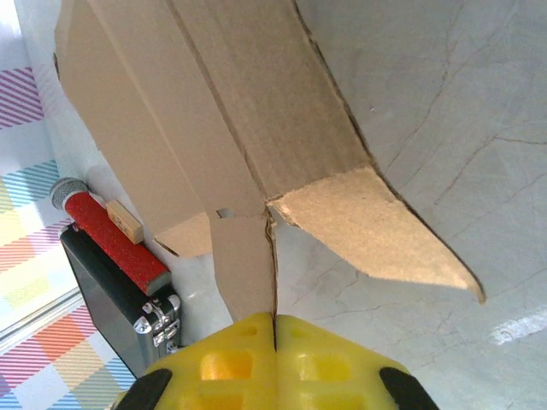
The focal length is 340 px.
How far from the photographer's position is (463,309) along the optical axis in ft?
0.549

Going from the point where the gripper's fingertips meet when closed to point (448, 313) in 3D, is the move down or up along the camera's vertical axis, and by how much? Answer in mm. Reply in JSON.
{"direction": "down", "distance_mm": 21}

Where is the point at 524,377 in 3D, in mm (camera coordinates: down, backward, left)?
(84, -162, -124)

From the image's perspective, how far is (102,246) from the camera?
44.3 centimetres

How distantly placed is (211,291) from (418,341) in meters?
0.230

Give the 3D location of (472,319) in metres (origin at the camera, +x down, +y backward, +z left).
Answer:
(0.057, -0.167, -0.101)

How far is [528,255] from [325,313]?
142 mm

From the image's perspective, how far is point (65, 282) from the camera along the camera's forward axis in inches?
33.88

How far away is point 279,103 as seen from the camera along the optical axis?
0.162 m

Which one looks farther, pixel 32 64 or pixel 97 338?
pixel 97 338

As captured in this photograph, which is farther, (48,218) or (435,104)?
(48,218)

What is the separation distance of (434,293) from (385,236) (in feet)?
0.128

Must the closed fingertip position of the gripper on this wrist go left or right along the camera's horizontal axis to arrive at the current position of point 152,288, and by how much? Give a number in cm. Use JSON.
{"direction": "left", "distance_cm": 14.6}

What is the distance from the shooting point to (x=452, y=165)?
140mm

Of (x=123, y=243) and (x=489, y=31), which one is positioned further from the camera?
(x=123, y=243)

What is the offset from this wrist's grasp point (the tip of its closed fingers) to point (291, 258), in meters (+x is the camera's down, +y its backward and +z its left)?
(0.003, -0.151, -0.015)

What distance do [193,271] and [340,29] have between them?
0.300 meters

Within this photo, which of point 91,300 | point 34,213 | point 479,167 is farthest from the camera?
point 34,213

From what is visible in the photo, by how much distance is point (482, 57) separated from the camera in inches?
4.59

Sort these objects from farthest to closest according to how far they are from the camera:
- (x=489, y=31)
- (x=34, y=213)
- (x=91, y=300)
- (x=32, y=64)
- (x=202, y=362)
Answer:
(x=34, y=213) → (x=91, y=300) → (x=32, y=64) → (x=489, y=31) → (x=202, y=362)

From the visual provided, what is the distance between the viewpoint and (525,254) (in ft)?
0.447

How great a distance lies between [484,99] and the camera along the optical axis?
122mm

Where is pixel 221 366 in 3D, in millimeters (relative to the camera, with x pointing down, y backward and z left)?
(35, -73, 10)

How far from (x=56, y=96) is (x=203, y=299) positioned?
31.1cm

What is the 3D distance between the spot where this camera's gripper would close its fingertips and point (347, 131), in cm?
10.6

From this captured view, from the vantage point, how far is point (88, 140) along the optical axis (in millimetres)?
412

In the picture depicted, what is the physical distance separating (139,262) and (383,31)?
1.247 ft
